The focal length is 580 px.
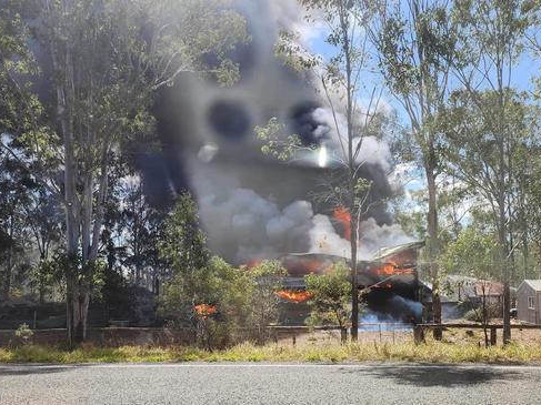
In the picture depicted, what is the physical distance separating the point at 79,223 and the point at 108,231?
1185 inches

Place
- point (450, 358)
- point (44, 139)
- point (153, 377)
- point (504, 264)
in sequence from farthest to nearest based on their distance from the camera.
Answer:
1. point (44, 139)
2. point (504, 264)
3. point (450, 358)
4. point (153, 377)

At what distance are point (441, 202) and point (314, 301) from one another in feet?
22.3

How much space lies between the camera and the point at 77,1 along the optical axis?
762 inches

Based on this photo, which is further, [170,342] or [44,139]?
[44,139]

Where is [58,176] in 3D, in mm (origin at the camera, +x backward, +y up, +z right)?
(-21824, 977, -8113)

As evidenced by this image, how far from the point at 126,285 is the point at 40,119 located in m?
26.1

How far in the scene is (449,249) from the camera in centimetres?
1734

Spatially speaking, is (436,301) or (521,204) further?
(436,301)

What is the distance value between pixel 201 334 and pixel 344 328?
4046 millimetres

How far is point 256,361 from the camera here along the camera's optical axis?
1178cm

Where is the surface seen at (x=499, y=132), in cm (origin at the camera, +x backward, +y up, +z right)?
(-1692, 204, 666)

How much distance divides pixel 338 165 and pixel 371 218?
25073mm

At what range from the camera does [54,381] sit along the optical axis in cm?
915

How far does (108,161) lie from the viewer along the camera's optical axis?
23.2 metres

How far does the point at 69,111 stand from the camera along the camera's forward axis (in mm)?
19755

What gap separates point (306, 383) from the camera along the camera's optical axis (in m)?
8.62

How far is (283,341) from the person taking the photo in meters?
18.3

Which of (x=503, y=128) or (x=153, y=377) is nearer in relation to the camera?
(x=153, y=377)

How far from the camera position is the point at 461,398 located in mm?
7408

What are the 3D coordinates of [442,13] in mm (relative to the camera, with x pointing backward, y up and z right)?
(-16394, 5343, 4867)

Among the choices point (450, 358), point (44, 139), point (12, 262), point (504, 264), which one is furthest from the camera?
point (12, 262)

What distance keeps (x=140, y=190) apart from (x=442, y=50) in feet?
124
